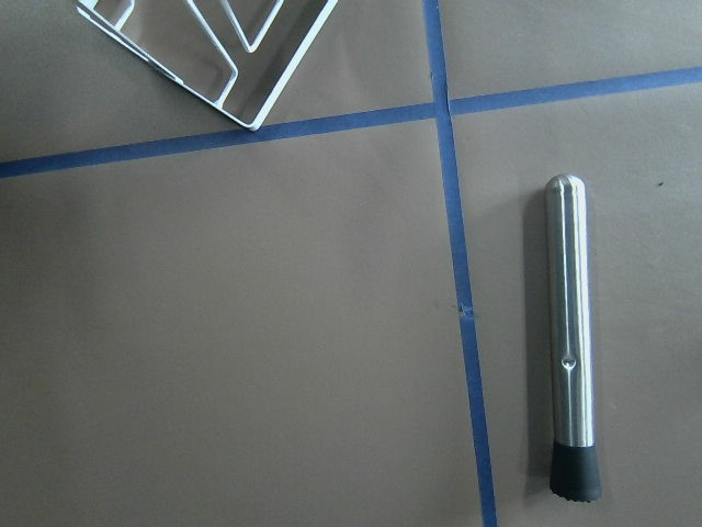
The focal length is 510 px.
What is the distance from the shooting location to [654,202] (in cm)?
33.3

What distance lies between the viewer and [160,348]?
340mm

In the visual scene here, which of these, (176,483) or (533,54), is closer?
(533,54)

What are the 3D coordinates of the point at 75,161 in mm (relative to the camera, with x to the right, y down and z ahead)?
(-178, -67, 329)

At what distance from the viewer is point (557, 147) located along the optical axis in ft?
1.081

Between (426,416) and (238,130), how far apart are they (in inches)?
8.90

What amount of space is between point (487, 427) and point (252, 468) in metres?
0.162

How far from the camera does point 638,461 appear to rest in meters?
0.348

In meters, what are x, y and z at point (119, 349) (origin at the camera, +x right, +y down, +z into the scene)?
(-0.155, 0.055, 0.340)

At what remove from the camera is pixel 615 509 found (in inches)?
13.84

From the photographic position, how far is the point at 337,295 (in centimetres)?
33.7

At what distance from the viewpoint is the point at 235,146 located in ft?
1.078

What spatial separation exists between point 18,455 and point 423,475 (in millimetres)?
277

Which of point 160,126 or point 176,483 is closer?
point 160,126

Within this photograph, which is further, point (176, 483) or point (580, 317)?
point (176, 483)

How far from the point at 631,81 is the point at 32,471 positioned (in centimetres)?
47.5

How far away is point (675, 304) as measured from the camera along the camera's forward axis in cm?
33.9

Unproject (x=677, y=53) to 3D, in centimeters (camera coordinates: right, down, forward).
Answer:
(20.8, -13.6, 32.4)

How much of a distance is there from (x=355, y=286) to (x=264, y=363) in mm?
80

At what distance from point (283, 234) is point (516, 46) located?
19.1 centimetres

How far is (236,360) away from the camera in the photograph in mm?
341
